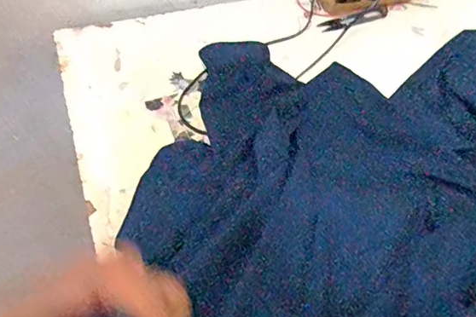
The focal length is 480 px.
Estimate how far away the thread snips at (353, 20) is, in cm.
71.1
